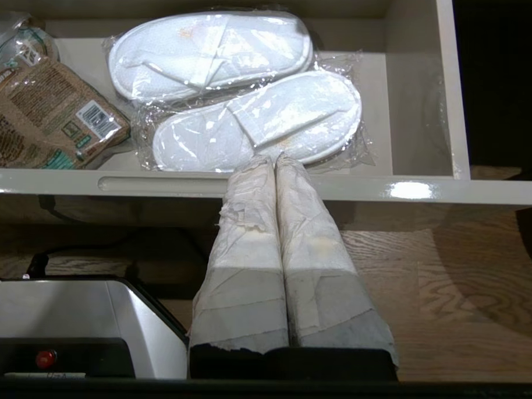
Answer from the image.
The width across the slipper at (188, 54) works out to 10.6 centimetres.
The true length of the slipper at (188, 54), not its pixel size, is 26.5 centimetres.
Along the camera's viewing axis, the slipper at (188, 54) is 48.3 centimetres out.
